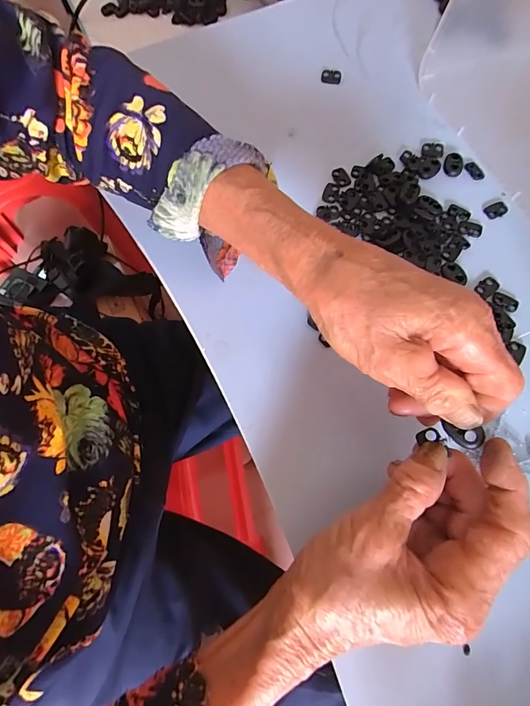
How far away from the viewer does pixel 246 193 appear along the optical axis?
20.2 centimetres

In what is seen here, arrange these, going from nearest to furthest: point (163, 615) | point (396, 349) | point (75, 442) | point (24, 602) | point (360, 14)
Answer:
point (396, 349), point (24, 602), point (75, 442), point (163, 615), point (360, 14)

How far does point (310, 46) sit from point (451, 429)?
0.393m

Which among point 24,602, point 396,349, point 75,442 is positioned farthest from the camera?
point 75,442

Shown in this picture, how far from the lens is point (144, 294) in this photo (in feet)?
2.497

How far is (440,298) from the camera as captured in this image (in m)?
0.166

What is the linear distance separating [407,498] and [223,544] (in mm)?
313

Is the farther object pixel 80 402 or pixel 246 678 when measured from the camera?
pixel 80 402

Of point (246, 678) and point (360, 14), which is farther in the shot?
point (360, 14)

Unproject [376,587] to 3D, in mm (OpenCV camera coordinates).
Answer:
(49, 104, 171)

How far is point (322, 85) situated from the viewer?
1.201 feet

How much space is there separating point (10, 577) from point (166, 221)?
9.66 inches

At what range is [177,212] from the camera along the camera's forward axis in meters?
0.233

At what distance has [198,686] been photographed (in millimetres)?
193

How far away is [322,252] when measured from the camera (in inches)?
7.17

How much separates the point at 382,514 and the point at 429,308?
3.83 inches

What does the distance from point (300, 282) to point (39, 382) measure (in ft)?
0.680

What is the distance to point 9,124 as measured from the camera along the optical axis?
20.7 cm

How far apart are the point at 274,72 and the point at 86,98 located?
9.38 inches

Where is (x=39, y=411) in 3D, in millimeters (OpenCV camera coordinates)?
(-154, 40, 263)

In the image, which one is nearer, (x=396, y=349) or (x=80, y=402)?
(x=396, y=349)

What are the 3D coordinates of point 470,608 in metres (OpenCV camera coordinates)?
(0.087, 0.109, 0.164)

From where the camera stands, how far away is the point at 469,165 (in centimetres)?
32.5
